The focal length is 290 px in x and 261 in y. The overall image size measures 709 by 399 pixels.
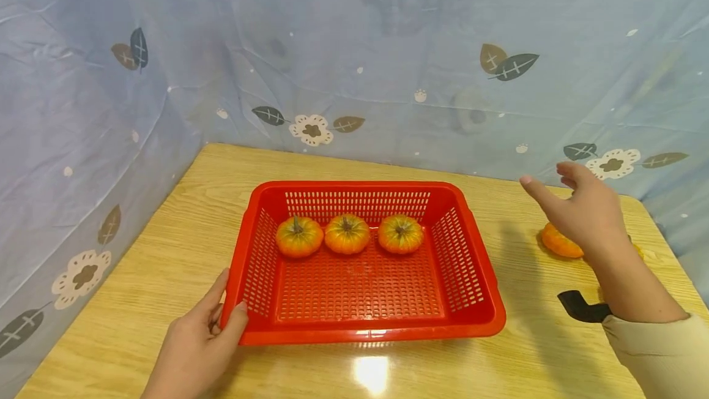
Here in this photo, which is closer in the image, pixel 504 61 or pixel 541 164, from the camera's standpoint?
pixel 504 61

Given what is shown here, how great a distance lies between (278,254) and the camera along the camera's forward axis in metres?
0.482

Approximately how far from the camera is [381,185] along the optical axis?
1.577ft

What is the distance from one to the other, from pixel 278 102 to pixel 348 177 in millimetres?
220

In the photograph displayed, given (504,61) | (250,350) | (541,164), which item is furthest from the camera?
(541,164)

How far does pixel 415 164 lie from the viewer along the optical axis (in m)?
0.650

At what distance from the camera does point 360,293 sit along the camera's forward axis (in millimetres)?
460

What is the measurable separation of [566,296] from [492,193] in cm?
29.3

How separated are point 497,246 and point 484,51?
1.213ft

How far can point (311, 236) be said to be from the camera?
1.542ft

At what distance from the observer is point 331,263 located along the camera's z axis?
490mm

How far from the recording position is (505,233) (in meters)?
0.554

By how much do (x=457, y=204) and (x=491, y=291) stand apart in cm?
15.5

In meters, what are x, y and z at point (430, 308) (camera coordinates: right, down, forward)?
(0.121, 0.193, 0.452)

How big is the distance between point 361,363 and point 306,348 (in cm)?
8.2

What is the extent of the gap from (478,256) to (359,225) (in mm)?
193

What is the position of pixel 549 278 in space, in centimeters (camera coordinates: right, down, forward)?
(34.4, 15.4, 49.8)

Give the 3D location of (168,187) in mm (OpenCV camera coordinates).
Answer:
(-364, -26, 563)

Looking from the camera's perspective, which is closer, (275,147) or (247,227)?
(247,227)

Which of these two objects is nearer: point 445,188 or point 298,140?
point 445,188

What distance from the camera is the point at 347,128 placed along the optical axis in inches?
23.26

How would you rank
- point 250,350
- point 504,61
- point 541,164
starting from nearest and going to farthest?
point 250,350, point 504,61, point 541,164

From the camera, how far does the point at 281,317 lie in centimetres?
43.0
